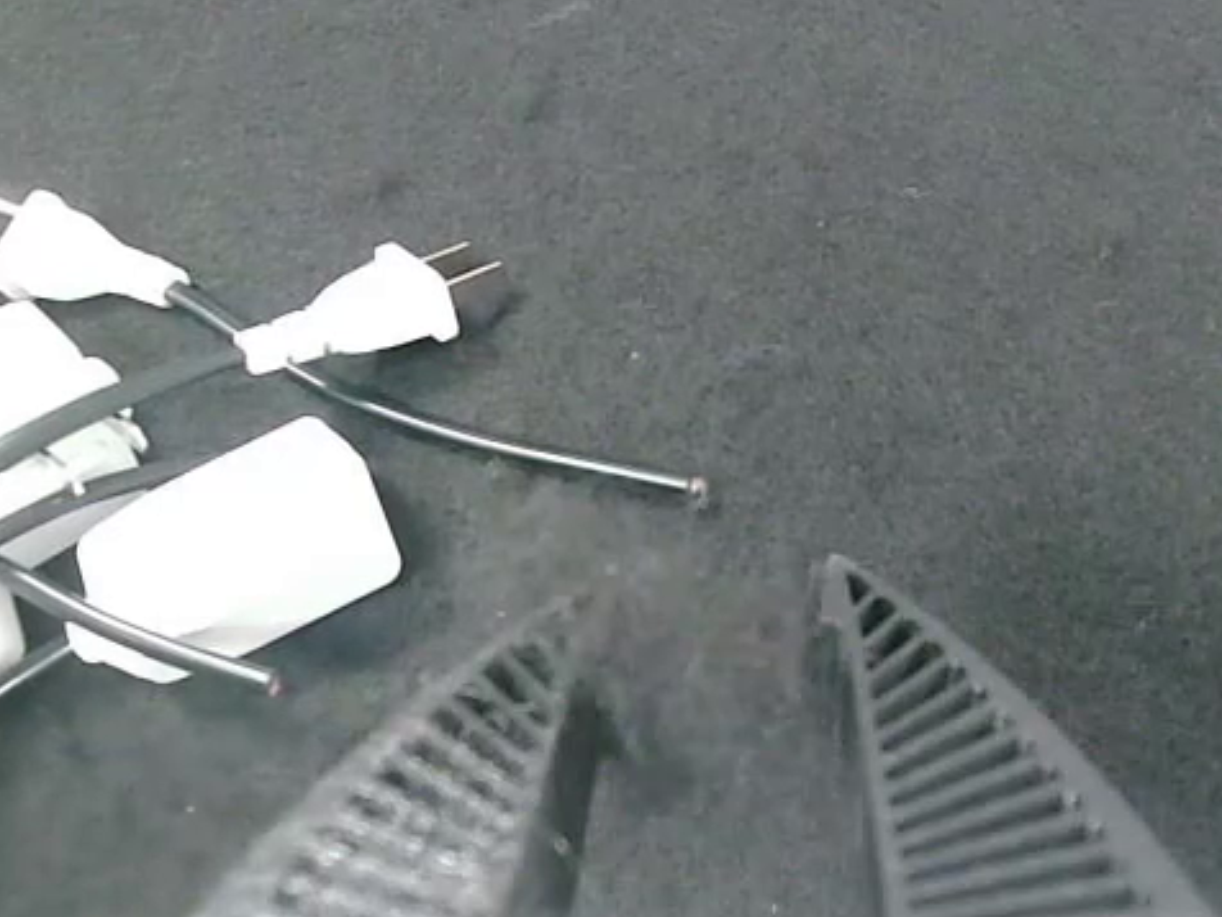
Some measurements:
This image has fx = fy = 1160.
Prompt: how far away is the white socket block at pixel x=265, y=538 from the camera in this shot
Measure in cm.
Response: 19.9cm

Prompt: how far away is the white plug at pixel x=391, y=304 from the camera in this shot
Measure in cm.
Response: 22.7cm

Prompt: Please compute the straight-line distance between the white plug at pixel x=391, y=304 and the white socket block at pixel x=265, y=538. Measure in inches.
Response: 2.1in

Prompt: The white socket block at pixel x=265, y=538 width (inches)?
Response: 1.3in

